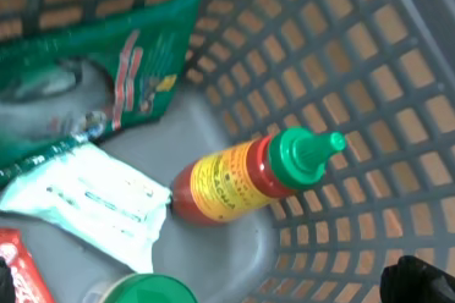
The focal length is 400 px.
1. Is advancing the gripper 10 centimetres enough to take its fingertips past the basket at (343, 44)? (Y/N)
N
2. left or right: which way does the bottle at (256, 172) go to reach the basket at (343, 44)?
right
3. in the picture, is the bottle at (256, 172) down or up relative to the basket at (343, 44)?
down
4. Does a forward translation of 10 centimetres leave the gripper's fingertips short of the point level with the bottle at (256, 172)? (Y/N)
Y
